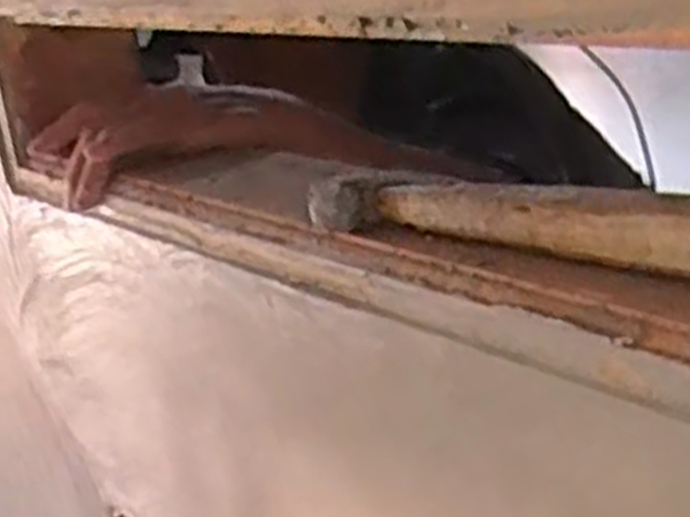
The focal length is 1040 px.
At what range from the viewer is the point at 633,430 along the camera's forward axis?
14.32 inches

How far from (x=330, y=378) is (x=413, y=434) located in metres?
0.061

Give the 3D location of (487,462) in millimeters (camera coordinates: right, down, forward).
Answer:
(60, 86, 436)

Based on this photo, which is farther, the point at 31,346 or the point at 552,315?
the point at 31,346

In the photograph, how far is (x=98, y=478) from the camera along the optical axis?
2.735 feet

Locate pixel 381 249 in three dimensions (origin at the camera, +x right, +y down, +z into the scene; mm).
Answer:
(17, -4, 478)

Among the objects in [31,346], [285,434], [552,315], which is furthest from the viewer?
[31,346]

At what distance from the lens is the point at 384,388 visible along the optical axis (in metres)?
0.486

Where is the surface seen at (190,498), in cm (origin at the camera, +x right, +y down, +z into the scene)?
(-9.8, 15.7, 71.2)

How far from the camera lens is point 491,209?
1.443 feet

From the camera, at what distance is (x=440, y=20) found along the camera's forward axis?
0.389m

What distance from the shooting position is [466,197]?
1.499ft

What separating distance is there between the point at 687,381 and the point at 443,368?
13.1cm

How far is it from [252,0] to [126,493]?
1.456 feet

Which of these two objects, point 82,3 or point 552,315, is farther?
point 82,3

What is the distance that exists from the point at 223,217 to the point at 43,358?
33.5cm

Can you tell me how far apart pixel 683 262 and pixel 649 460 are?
0.238ft

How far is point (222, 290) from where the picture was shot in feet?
1.943

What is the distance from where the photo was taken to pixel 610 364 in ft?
1.191

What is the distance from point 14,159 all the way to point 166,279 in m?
0.217

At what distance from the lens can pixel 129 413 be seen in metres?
0.767

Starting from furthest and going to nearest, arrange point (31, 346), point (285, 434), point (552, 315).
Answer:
point (31, 346) > point (285, 434) > point (552, 315)
